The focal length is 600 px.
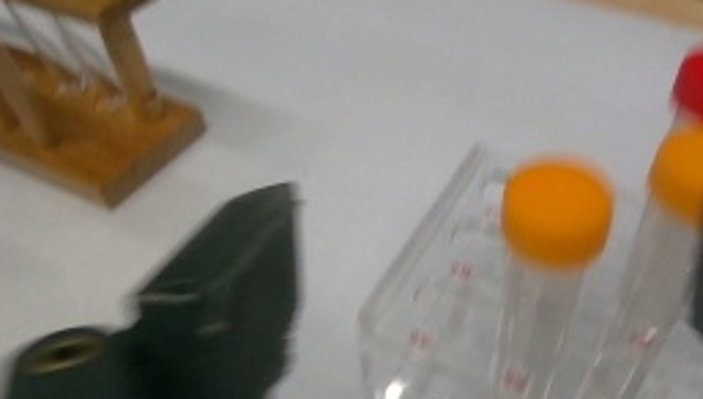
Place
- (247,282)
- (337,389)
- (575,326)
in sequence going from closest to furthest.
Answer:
(247,282)
(575,326)
(337,389)

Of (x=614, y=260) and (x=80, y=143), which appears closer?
(x=614, y=260)

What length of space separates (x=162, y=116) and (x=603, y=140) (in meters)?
0.227

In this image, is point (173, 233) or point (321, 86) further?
point (321, 86)

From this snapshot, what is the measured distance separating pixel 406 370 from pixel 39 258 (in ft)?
0.617

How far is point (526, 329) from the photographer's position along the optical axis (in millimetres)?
130

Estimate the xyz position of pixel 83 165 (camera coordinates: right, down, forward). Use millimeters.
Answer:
(-122, -16, 295)

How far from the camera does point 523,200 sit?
0.109 m

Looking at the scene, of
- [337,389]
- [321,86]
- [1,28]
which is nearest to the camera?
[337,389]

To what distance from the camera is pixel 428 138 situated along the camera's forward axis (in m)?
0.313

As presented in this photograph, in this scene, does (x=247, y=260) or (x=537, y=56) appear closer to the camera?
(x=247, y=260)

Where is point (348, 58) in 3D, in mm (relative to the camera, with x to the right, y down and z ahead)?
(-1, -88, 373)

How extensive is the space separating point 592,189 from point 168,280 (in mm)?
75

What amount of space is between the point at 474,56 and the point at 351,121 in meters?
0.098

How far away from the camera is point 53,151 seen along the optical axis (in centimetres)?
30.3

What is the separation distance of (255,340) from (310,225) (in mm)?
198

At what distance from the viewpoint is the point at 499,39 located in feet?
1.238

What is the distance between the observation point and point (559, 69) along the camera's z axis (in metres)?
0.349

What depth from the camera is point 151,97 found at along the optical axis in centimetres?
30.5

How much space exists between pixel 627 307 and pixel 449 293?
47 mm

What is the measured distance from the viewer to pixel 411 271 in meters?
0.161

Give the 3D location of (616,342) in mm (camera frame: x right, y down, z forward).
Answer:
(66, 36, 142)

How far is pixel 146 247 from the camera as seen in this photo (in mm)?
274
